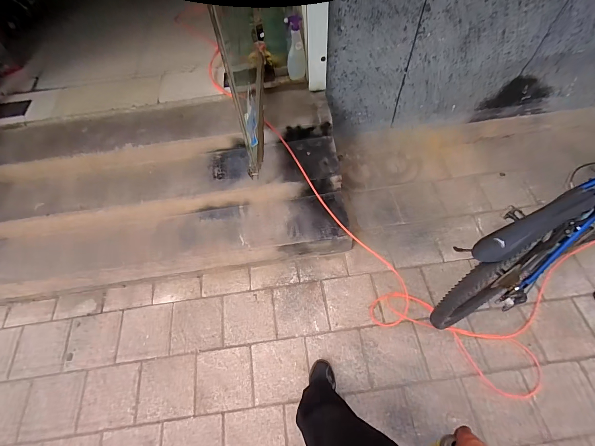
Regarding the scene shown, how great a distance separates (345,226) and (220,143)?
0.75 metres

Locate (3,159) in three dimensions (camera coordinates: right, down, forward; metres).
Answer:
(-1.417, -0.307, 1.440)

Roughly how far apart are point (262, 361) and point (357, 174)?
1.11 metres

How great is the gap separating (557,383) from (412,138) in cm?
137.8

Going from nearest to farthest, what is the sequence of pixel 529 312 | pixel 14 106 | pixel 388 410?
1. pixel 388 410
2. pixel 529 312
3. pixel 14 106

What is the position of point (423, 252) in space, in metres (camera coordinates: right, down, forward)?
(0.634, 0.151, 1.537)

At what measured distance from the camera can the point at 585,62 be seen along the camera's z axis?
1.55 m

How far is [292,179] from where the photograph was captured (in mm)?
1450

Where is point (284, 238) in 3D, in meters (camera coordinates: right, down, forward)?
(-0.066, 0.075, 1.465)

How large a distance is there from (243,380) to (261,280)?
1.477ft

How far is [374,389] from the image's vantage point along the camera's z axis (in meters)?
1.26

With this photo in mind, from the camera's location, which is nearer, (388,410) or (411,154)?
(388,410)

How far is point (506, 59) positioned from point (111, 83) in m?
2.19

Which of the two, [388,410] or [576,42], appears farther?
[576,42]

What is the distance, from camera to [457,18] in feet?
4.34

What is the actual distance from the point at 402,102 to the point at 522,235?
1100 mm

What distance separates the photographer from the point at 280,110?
1504 mm

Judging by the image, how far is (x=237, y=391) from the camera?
4.212ft

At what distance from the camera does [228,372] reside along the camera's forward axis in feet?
4.32

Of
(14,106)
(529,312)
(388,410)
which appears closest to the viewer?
(388,410)

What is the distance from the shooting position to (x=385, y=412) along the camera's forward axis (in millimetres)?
1223

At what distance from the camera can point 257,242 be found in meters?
1.46
